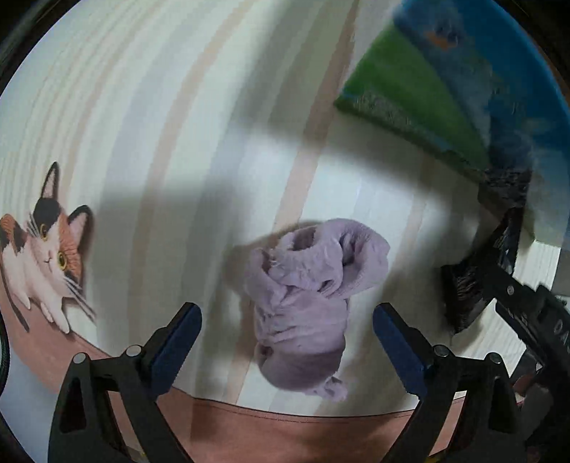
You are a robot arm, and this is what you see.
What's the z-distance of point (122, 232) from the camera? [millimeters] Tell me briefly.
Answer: The depth is 181 mm.
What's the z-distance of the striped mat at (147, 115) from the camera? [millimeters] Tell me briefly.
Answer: The depth is 170 mm.
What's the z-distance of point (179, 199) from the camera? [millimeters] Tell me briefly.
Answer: The depth is 183 mm.
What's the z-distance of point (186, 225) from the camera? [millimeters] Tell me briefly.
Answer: The depth is 186 mm.
